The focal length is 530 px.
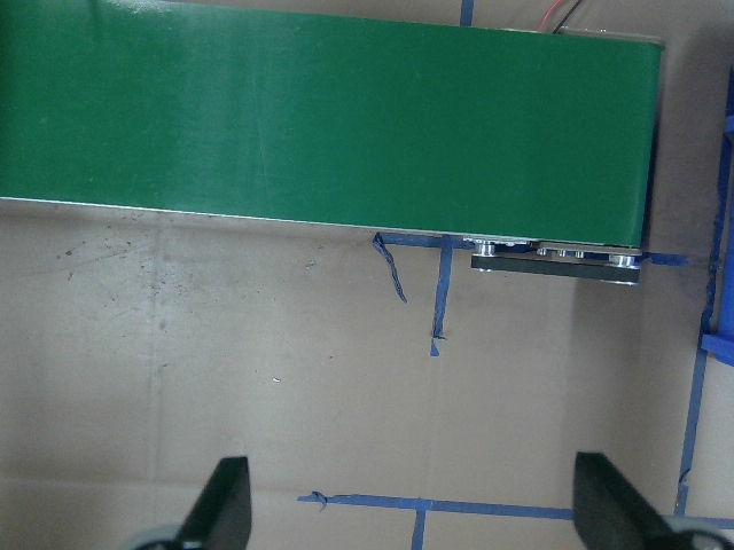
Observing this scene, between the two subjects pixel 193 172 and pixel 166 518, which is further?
pixel 166 518

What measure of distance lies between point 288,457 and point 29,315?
0.857ft

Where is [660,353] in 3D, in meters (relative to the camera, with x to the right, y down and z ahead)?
(0.260, 0.070, 0.476)

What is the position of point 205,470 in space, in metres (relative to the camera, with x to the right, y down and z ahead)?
(-0.147, 0.176, 0.481)

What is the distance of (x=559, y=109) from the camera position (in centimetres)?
39.0

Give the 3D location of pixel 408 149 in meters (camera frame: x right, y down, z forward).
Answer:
(0.029, -0.092, 0.391)

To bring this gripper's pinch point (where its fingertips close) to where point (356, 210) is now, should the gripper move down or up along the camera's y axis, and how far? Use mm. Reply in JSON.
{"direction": "up", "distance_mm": 105}

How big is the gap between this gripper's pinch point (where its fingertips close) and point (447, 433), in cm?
33.6

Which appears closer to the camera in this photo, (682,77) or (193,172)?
(193,172)

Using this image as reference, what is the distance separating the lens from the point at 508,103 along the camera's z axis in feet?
1.28

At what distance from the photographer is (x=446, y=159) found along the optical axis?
0.39m

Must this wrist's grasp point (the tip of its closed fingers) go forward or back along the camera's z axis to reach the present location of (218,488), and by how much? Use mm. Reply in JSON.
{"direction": "back", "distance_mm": 33}

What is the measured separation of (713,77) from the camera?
1.501ft

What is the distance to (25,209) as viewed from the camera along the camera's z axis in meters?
0.46

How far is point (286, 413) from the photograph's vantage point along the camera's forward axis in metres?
0.48

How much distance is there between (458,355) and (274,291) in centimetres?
17.2

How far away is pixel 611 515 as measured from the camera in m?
0.12

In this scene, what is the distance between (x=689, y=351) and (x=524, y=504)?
203 millimetres

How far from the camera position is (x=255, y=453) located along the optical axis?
0.48 metres

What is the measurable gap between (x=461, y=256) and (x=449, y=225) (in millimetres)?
80

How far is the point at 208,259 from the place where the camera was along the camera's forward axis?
46.6 centimetres

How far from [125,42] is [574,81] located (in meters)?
0.33

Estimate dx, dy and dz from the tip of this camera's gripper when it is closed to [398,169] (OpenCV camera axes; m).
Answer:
(0.010, -0.136, 0.231)

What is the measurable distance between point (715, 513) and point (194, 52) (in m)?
0.60

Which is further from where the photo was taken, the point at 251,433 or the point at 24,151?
the point at 251,433
